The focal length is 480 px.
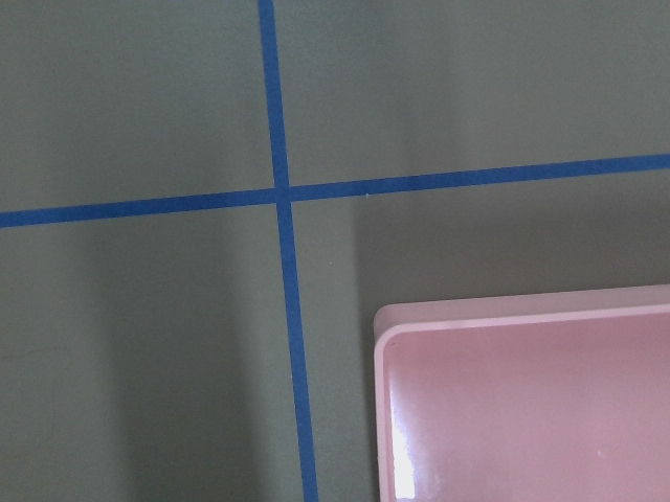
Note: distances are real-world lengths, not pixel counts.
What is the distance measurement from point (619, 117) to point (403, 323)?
223 millimetres

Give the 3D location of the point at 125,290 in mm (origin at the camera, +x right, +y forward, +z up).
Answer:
(-143, 329, -28)

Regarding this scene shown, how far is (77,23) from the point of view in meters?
0.317

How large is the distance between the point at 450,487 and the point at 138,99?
341 mm

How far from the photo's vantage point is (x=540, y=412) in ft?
1.103

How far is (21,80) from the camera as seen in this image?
31.9cm

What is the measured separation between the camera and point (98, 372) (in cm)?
33.2

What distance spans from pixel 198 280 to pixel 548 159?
0.825 feet

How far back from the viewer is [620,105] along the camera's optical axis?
1.074 ft

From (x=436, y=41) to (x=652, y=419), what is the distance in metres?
0.302

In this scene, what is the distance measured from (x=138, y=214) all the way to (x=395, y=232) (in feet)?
0.570

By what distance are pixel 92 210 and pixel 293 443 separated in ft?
0.691

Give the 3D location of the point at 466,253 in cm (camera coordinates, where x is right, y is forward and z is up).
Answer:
(8.9, 33.2, -0.3)

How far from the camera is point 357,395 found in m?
0.336

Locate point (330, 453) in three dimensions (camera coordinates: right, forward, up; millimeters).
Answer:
(-4, 339, -143)

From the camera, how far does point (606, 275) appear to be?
1.096ft

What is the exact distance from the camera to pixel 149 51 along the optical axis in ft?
1.047

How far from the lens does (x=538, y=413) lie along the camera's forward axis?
33.6cm
